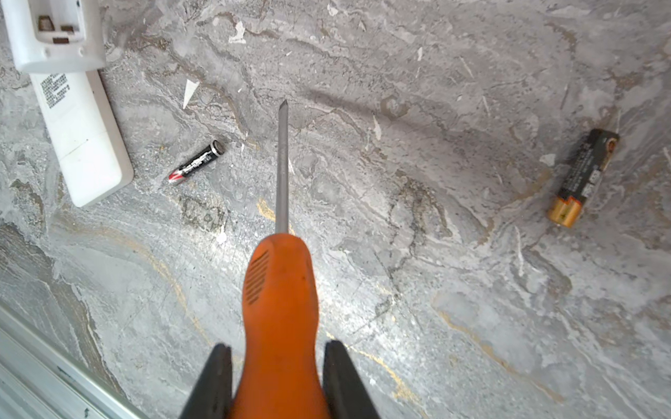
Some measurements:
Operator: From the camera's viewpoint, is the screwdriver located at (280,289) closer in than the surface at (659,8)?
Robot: Yes.
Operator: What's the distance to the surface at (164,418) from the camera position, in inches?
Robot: Somewhere near 10.0 in.
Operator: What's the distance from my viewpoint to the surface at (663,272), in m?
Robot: I'd say 0.187 m.
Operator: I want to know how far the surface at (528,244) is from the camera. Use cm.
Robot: Looks like 19.5 cm.
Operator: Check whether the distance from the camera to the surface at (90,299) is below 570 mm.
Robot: Yes.
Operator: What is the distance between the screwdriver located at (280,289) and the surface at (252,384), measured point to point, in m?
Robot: roughly 0.024 m
